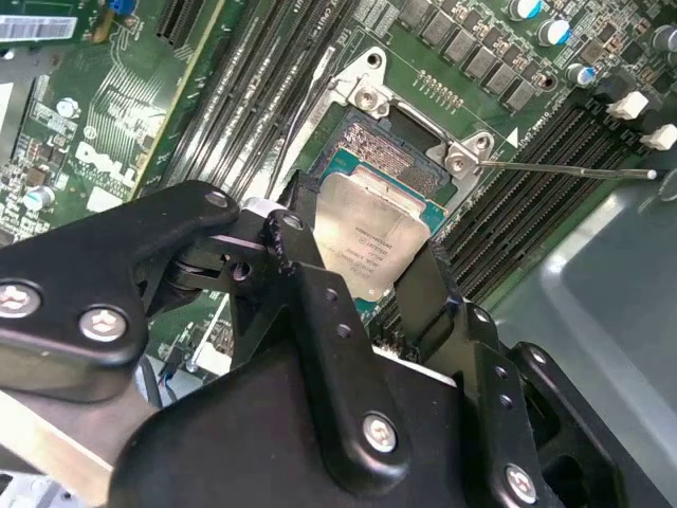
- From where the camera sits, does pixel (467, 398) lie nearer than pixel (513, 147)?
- Yep
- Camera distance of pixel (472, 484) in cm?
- 6.9 centimeters, roughly.
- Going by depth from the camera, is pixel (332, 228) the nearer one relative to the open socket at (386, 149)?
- Yep
